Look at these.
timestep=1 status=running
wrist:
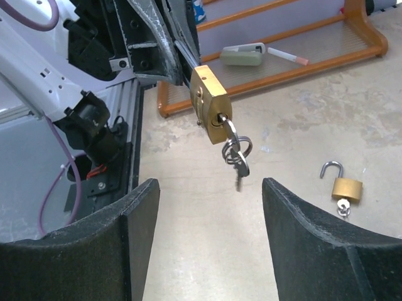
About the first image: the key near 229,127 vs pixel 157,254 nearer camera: key near 229,127
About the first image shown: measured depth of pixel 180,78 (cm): 17
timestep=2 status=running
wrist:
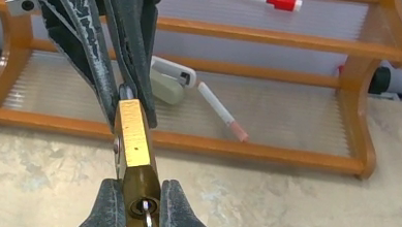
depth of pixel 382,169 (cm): 60
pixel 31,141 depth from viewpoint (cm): 55
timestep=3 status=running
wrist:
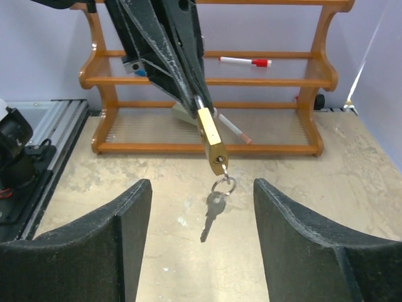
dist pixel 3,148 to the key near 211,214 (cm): 36
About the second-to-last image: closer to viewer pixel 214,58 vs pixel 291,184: pixel 291,184
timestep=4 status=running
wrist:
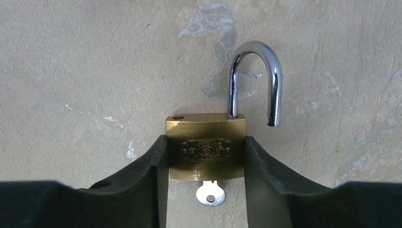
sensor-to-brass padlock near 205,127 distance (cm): 13
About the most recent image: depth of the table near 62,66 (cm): 15
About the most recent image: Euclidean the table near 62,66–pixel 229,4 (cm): 11
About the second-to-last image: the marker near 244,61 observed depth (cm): 58
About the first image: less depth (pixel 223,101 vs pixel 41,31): pixel 223,101
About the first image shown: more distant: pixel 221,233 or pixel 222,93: pixel 221,233
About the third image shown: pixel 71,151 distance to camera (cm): 62
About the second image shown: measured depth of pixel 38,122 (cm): 55
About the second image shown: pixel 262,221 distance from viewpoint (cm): 51
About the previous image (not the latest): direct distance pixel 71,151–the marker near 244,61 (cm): 43
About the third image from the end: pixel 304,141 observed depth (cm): 61
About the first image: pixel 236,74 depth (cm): 65
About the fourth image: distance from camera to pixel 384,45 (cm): 13
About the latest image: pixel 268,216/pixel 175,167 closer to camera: pixel 268,216
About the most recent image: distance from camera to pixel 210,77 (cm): 14
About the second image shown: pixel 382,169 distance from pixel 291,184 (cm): 13
